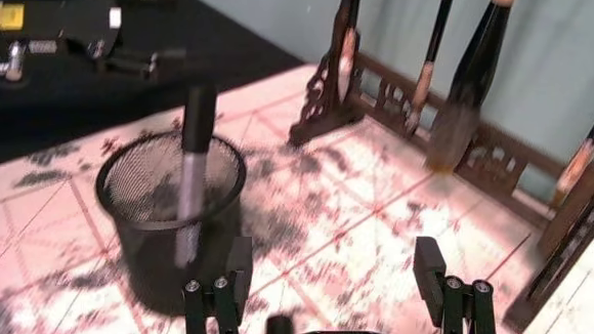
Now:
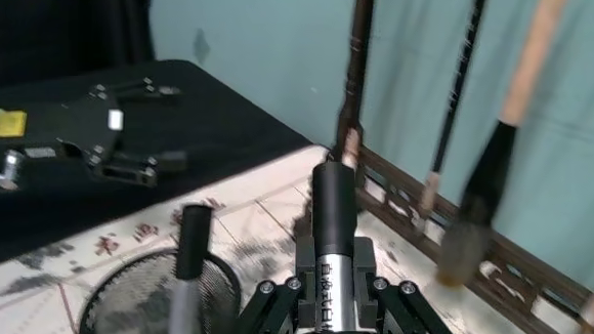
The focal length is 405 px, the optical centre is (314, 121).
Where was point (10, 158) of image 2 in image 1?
[14, 49]
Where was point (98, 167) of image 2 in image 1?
[101, 61]
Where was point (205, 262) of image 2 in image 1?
[211, 141]
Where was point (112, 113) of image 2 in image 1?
[112, 11]
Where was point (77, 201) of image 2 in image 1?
[78, 110]
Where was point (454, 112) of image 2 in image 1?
[449, 0]
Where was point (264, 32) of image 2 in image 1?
out of view
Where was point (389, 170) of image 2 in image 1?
[384, 72]
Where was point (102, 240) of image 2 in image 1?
[107, 143]
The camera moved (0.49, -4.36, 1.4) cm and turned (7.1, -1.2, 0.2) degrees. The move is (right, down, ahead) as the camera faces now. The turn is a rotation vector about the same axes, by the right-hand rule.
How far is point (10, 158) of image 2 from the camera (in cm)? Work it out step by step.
Match in image 1: (14, 49)
Lens distortion: small
Without the rotation = (14, 49) rotated by (-7.1, 1.2, -0.2) degrees = (31, 102)
Parallax in y = 102 − 158 = -56 px
Pixels from centre = 102 − 121 = -19 px
Depth = (focal length × move down − pixels from centre × move ahead) ÷ parallax = (405 × (-4.36) − (-19) × 1.4) ÷ (-56) = (-1765.8 − (-26.6)) ÷ (-56) = -1739.2 ÷ (-56) = 31.1 cm
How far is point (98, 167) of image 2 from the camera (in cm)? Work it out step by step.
Match in image 1: (101, 61)
Lens distortion: small
Without the rotation = (101, 61) rotated by (-7.1, 1.2, -0.2) degrees = (114, 113)
Parallax in y = 113 − 167 = -54 px
Pixels from centre = 113 − 121 = -8 px
Depth = (focal length × move down − pixels from centre × move ahead) ÷ parallax = (405 × (-4.36) − (-8) × 1.4) ÷ (-54) = (-1765.8 − (-11.2)) ÷ (-54) = -1754.6 ÷ (-54) = 32.5 cm
